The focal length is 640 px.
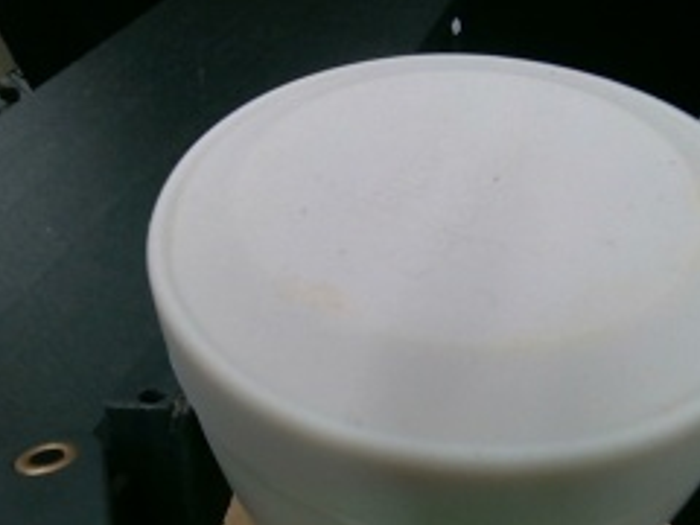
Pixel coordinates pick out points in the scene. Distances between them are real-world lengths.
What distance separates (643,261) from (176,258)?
0.047 metres

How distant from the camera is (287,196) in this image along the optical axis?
7.0cm

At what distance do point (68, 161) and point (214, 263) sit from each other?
27.4 cm

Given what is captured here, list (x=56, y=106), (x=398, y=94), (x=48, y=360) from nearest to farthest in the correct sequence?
(x=398, y=94) → (x=48, y=360) → (x=56, y=106)

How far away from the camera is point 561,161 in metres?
0.073

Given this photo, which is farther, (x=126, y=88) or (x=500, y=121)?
(x=126, y=88)

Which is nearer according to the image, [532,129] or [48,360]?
[532,129]

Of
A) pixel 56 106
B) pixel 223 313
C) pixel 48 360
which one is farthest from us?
pixel 56 106

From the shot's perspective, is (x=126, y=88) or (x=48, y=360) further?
(x=126, y=88)

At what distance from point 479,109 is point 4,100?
1.761 m

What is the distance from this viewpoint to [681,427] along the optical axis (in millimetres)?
50

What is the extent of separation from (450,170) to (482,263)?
15 mm

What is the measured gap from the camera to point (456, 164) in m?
0.073

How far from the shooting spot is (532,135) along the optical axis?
77 mm

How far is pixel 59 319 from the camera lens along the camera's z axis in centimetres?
22.4

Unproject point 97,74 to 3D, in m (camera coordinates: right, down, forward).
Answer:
(-0.148, -0.110, 0.380)

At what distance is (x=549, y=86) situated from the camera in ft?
0.275

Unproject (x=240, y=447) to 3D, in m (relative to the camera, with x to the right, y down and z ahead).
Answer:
(-0.010, 0.018, 0.060)

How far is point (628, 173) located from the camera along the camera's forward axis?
7.1 centimetres

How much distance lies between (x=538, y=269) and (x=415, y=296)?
1.3 centimetres

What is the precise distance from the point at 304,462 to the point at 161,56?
0.378m

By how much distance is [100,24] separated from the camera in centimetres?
132.3

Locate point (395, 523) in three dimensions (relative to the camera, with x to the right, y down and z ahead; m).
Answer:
(0.004, 0.023, 0.055)
